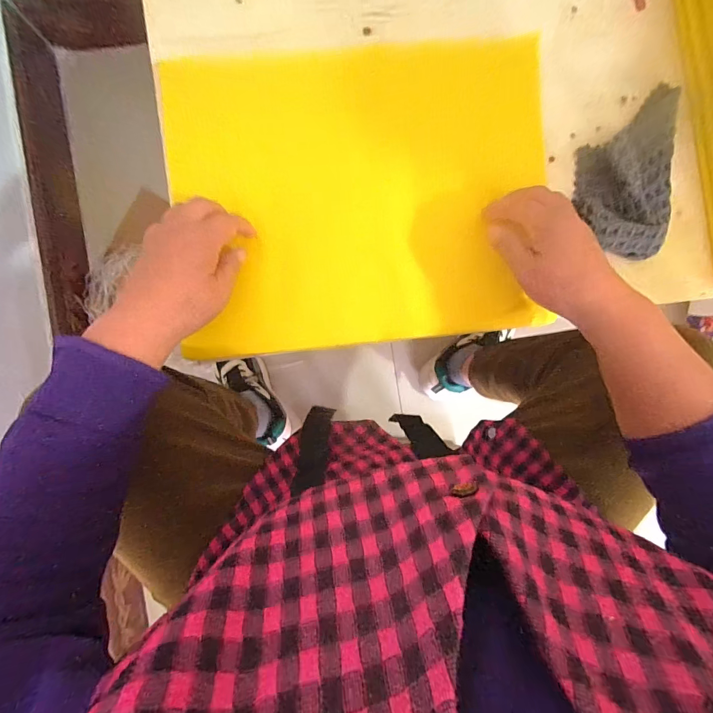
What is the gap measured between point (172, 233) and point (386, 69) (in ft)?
0.890

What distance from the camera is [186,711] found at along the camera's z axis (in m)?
0.124

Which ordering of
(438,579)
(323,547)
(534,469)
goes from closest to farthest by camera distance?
(438,579) → (323,547) → (534,469)

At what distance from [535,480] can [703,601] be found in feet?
0.665

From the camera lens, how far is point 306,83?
0.358 meters

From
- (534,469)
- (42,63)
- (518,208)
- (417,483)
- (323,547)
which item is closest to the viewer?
(323,547)

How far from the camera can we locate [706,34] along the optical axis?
0.365 metres

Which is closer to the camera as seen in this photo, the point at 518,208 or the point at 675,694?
the point at 675,694

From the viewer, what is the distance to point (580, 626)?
15.5 centimetres

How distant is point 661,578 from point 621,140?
37.2 centimetres

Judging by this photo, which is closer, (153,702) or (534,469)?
(153,702)

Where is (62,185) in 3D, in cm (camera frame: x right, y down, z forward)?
(-57.8, -33.7, 72.9)

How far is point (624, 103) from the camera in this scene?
39.1 cm

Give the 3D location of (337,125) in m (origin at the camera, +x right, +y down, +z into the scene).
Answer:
(-0.019, -0.228, 0.365)

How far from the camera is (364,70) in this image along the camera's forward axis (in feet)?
1.194

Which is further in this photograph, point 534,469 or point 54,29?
point 54,29

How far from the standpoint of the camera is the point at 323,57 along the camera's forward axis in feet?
1.182

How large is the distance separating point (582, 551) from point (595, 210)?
316mm

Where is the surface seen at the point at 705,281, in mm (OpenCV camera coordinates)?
(375, -80, 398)

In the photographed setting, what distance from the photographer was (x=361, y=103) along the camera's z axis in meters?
0.366

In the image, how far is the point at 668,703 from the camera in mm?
131

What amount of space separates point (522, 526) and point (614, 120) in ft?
1.412

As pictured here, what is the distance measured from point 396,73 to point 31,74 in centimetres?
76.2
